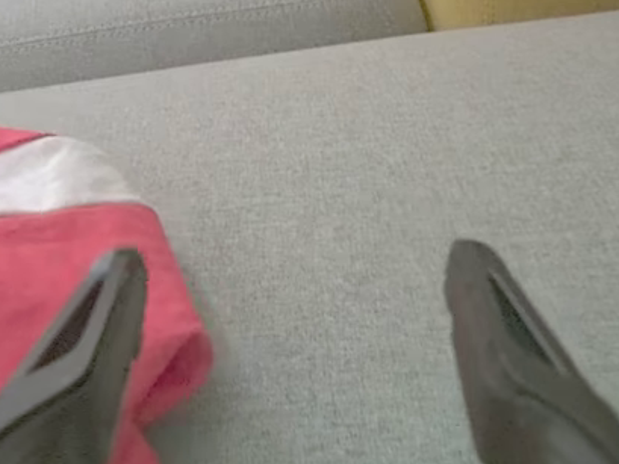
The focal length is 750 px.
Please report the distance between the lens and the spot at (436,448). About 21 cm from the camera.
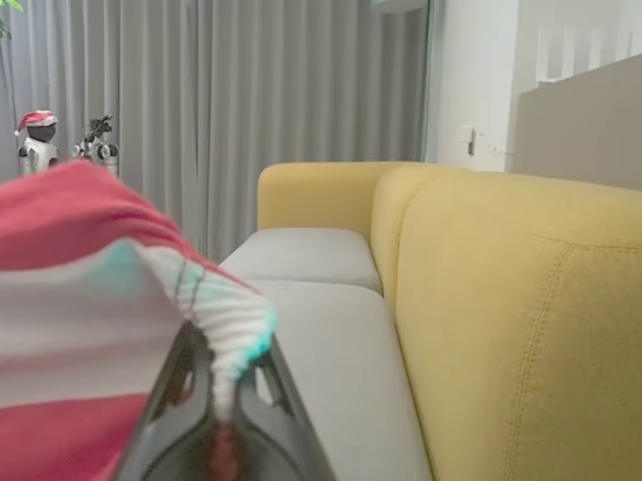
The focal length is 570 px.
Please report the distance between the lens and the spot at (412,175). About 195 cm from the camera.
